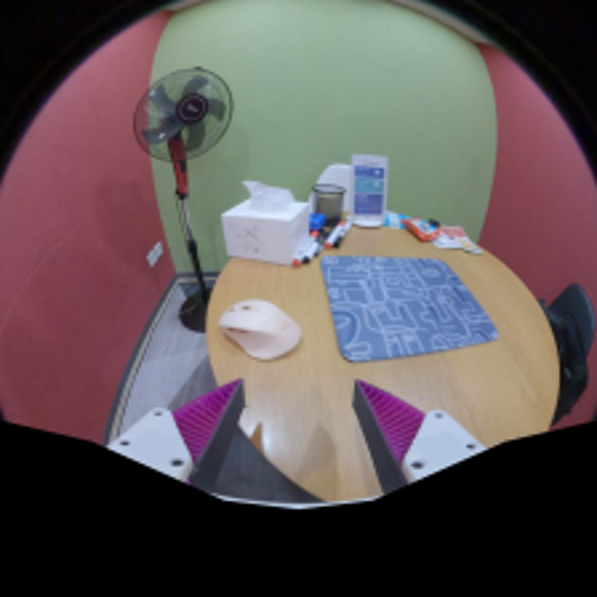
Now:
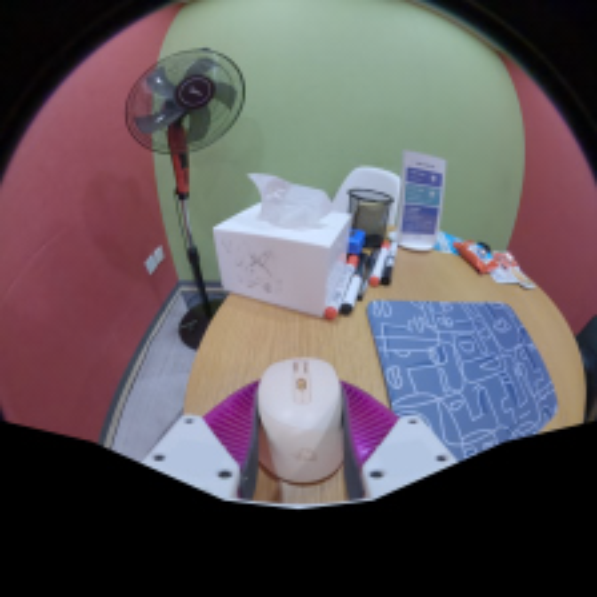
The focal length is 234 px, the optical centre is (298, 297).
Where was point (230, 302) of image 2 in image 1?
[232, 262]
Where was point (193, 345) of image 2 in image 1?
[192, 326]
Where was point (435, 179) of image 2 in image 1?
[379, 173]
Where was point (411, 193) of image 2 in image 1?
[359, 184]
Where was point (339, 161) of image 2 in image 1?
[316, 160]
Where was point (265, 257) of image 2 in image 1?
[254, 230]
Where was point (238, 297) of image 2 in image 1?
[237, 258]
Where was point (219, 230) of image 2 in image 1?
[226, 216]
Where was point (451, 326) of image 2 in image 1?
[382, 269]
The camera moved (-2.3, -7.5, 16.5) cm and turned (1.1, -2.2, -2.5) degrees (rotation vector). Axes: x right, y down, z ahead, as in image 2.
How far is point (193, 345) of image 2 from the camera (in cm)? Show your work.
In image 1: (192, 326)
Lens distortion: too large to triangulate
Depth by eye ≈ 109.0 cm
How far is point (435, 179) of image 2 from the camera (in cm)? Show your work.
In image 1: (379, 173)
Lens distortion: too large to triangulate
Depth by eye ≈ 35.2 cm
